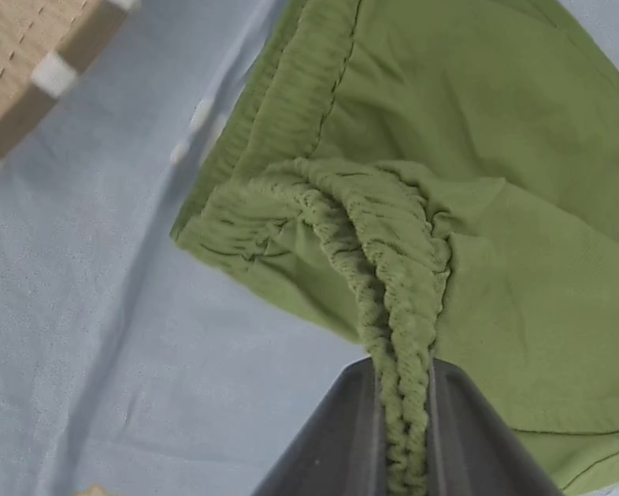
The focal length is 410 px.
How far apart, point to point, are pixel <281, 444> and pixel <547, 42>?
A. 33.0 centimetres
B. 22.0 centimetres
A
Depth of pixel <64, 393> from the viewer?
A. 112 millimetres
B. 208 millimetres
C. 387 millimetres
B
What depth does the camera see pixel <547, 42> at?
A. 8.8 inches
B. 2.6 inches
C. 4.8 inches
A
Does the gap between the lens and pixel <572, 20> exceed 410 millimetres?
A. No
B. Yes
A
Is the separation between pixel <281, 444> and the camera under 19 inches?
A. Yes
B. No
A
